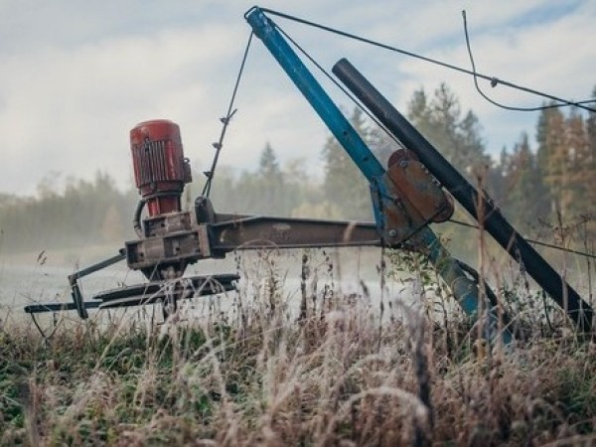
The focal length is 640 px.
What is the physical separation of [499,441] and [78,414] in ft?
6.83

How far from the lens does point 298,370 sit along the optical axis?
2.93m

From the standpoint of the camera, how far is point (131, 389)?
375 cm

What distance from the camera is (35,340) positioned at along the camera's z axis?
5371 mm

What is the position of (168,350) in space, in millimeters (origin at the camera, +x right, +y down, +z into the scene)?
(-990, 967, 4910)

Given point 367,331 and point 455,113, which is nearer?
point 367,331

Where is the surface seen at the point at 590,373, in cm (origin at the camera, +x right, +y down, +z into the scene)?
(167, 86, 368)

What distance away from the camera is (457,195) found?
4.69 m

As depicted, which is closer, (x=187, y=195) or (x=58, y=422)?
(x=58, y=422)

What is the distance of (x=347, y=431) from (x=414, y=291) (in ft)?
5.75

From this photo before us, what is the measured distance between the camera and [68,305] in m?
5.54

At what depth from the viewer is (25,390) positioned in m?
3.58

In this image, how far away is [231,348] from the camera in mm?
4691

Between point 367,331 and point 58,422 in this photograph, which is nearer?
point 58,422

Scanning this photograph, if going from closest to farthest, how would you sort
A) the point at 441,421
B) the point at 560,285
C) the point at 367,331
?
the point at 441,421 < the point at 367,331 < the point at 560,285

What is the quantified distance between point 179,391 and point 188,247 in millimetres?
1761

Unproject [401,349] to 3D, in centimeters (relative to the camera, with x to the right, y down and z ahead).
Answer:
(69, 84, 430)

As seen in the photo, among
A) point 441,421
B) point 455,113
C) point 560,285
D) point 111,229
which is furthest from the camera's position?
point 111,229

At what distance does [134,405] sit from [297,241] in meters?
2.06

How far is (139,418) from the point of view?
3.14 meters

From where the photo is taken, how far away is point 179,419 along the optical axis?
2867 mm

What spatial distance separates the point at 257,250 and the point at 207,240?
1.58ft

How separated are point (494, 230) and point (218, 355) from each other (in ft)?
7.04
